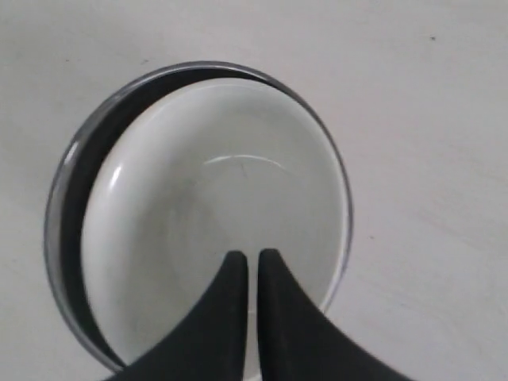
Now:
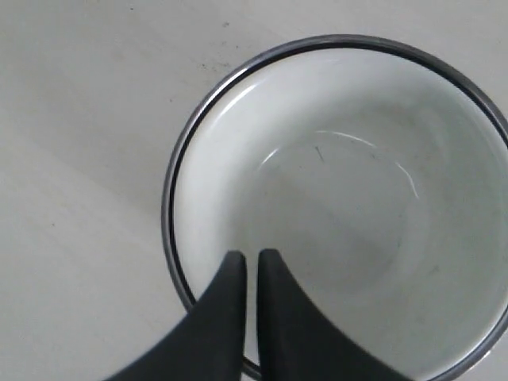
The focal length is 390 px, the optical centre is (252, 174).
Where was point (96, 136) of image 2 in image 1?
[41, 174]
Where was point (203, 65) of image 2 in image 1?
hidden
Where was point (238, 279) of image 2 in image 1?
on the gripper
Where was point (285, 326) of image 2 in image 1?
on the gripper
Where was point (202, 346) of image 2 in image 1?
on the gripper
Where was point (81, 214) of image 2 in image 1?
[34, 245]
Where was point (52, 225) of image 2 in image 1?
[13, 256]
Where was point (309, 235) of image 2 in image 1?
[216, 241]
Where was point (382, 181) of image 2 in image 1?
[273, 183]
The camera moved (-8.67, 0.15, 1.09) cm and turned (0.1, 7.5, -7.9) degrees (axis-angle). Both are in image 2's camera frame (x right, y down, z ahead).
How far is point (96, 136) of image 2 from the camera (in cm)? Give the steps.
In image 1: (41, 174)
Lens distortion: small
Corrected for the turn = (41, 174) rotated by (-0.1, -7.5, 7.9) degrees = (-28, 140)
Shift in x = -28 - 96 = -124 px
Pixels from centre = -28 - 252 = -280 px
Depth = (focal length · move right - pixels from centre · move ahead) / shift = (390 · (-8.67) - (-280) · 1.09) / (-124) = (-3381.3 - (-305.2)) / (-124) = -3076.1 / (-124) = 24.8 cm
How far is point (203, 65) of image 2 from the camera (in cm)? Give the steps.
In image 1: hidden, so can't triangulate
Estimated depth ≈ 25.5 cm
